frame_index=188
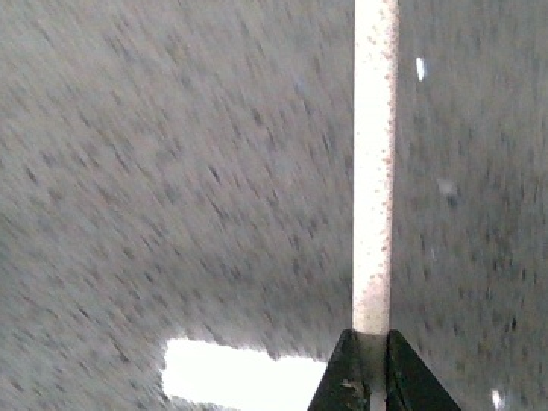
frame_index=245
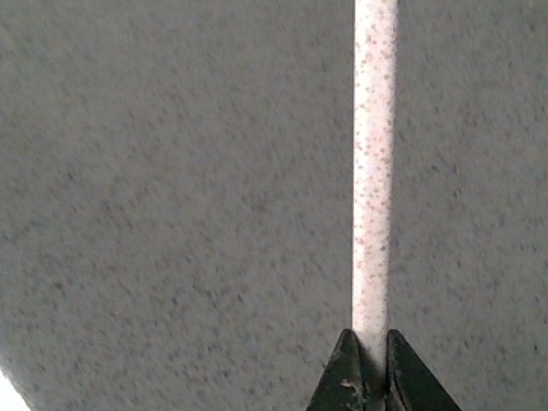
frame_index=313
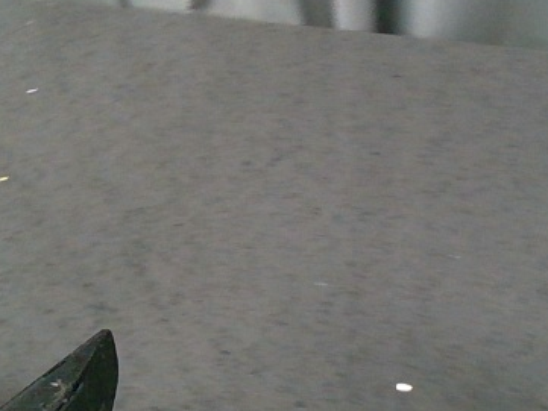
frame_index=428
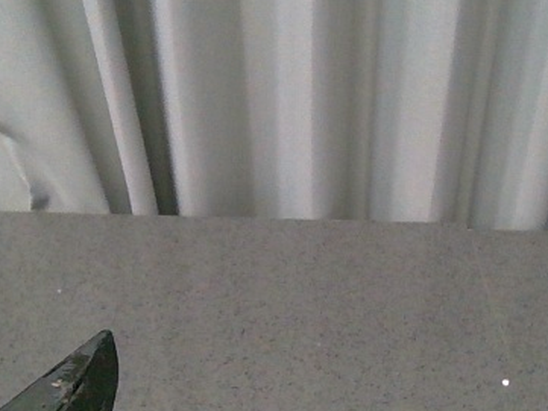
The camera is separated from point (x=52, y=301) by 0.574 metres.
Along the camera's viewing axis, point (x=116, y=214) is 0.710 metres out.
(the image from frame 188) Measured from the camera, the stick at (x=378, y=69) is 0.084 metres away.
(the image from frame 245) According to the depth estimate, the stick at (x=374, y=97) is 0.079 metres from the camera.
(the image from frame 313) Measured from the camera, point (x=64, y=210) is 0.390 metres away.
